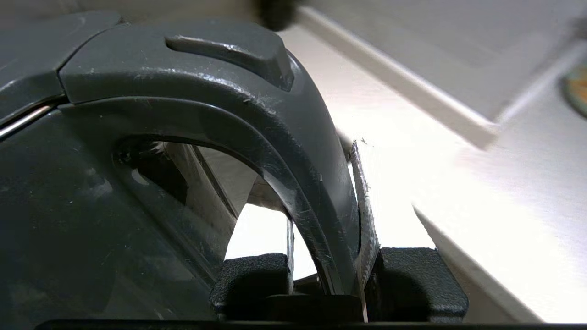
Of the two, the surface at (446,237) and the surface at (344,55), which one is farther back?
Between the surface at (446,237) and the surface at (344,55), the object deeper in the scene is the surface at (344,55).
what is distance of the surface at (429,56) to the camera
The camera is separated from the surface at (429,56) by 52.8 cm.
The surface at (534,72) closer than 23 cm to the lens? Answer yes or no.
no
Tell me the distance between the camera and the surface at (521,262).
Along the camera's viewing axis, the surface at (521,262) is 38.9 cm out.
the depth at the surface at (384,25)?
Seen from the camera, the surface at (384,25) lies at a depth of 49.6 cm.
What's the range from the camera to the surface at (390,22)?
The surface at (390,22) appears at a camera distance of 49.2 cm.
